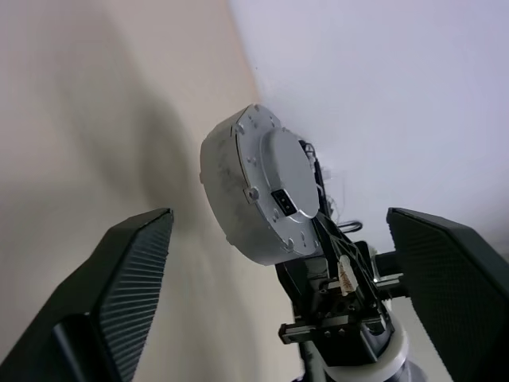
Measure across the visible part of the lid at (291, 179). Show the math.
Real size ≈ 4.7 cm
Edge pixels: (272, 129), (305, 216)
Size in pixels = √((305 - 272)² + (216 - 129)²) = 93 px
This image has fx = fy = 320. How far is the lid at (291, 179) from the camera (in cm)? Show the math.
Distance from the camera = focal length · real size / size in pixels = 320 · 4.7 / 93 = 16.2 cm
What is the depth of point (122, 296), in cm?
6.4
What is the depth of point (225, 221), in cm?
13.7
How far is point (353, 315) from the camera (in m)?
0.174
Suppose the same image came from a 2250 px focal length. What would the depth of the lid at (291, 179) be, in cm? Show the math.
Distance from the camera = focal length · real size / size in pixels = 2250 · 4.7 / 93 = 113.7 cm
